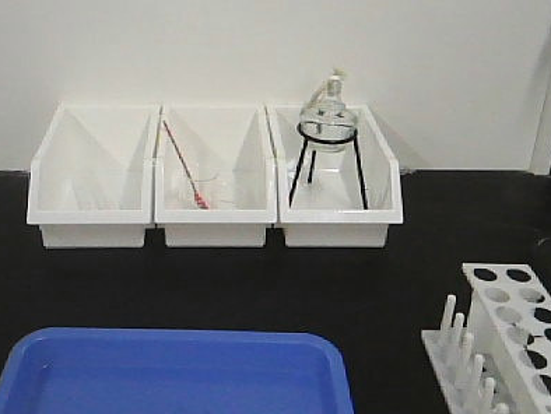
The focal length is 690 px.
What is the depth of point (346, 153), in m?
1.061
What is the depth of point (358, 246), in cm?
89.0
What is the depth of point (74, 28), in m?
0.994
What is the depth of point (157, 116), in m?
1.021
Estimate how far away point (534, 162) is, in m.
1.078
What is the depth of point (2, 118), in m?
1.052
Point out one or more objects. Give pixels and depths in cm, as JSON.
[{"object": "small glass beaker in bin", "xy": [204, 188], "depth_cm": 99.8}, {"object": "glass alcohol lamp", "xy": [326, 119], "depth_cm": 93.0}]
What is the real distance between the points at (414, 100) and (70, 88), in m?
0.519
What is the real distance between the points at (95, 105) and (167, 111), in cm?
10.9
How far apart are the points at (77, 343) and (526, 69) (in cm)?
75.7
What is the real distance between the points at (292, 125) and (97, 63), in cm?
30.7
